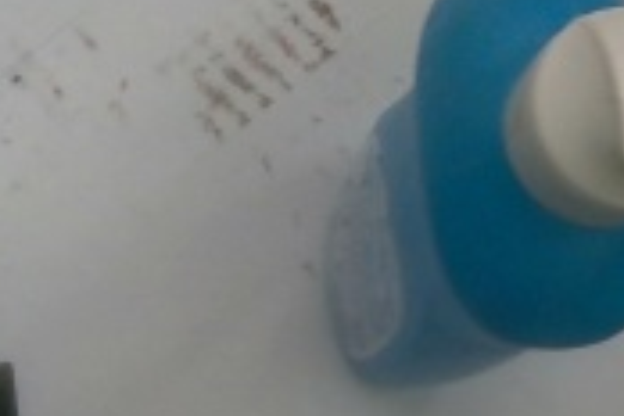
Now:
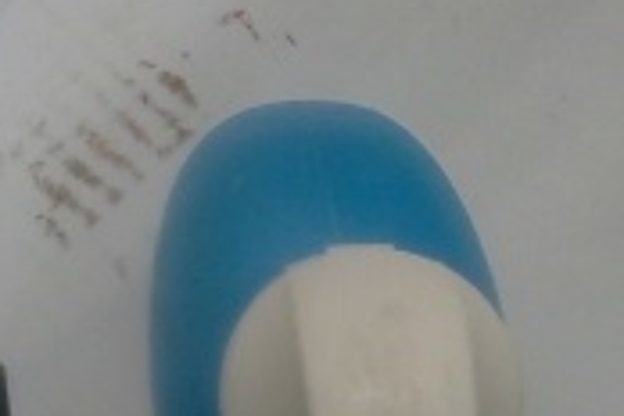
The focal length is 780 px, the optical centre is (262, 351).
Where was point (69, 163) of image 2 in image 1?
[227, 70]
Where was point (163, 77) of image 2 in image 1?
[312, 2]
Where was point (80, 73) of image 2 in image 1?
out of view
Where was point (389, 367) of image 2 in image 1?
out of view
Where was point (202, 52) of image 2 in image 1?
out of view
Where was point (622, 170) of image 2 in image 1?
out of view
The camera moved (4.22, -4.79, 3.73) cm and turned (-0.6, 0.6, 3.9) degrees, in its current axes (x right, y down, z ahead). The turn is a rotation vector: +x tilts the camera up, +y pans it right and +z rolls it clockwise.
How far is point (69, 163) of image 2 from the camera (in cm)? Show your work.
Same point in image 1: (227, 70)
Lens distortion: small
Corrected for the turn = (227, 70) rotated by (0.6, -0.6, -3.9) degrees = (199, 64)
Disparity in x = 199 - 69 = 130 px
Pixels from centre = 199 - 262 = -63 px
Depth = (focal length * move right - pixels from centre * move ahead) / disparity = (780 * 4.22 - (-63) * 3.73) / 130 = (3291.6 - (-234.99)) / 130 = 3526.59 / 130 = 27.1 cm
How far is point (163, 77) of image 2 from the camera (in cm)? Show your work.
Same point in image 1: (312, 2)
Lens distortion: small
Corrected for the turn = (312, 2) rotated by (0.6, -0.6, -3.9) degrees = (280, -10)
Disparity in x = 280 - 163 = 117 px
Pixels from centre = 280 - 262 = 18 px
Depth = (focal length * move right - pixels from centre * move ahead) / disparity = (780 * 4.22 - 18 * 3.73) / 117 = (3291.6 - 67.14) / 117 = 3224.46 / 117 = 27.6 cm
